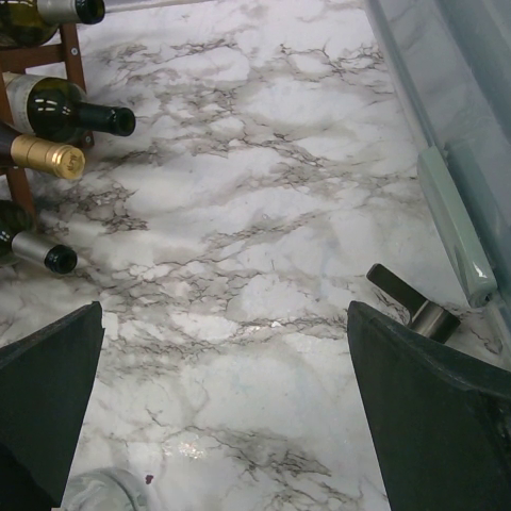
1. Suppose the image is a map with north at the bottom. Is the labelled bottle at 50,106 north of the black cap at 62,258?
no
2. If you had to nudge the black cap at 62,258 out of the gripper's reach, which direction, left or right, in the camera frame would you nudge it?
left
